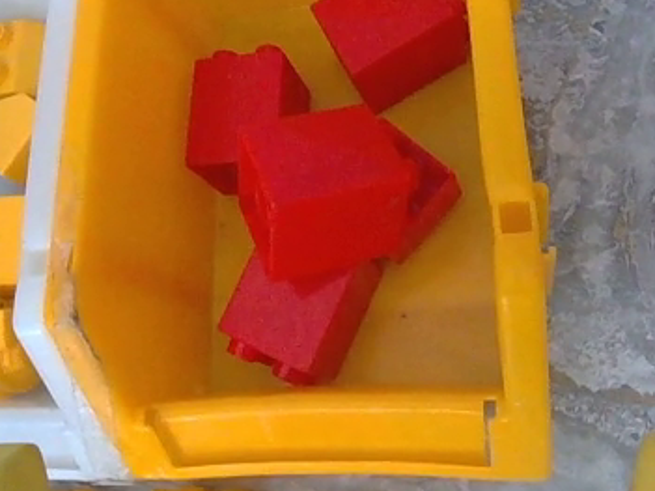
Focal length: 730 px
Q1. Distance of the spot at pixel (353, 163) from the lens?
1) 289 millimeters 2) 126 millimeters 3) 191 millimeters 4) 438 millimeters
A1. 3

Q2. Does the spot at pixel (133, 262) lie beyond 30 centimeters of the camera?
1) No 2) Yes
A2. 1

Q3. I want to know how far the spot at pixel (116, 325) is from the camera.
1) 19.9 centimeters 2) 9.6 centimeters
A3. 1

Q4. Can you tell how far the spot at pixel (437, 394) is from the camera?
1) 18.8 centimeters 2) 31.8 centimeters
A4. 1

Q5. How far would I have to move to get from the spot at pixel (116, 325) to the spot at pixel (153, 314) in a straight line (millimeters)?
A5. 20 millimeters

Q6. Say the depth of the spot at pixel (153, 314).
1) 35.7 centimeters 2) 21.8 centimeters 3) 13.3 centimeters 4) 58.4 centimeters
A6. 2

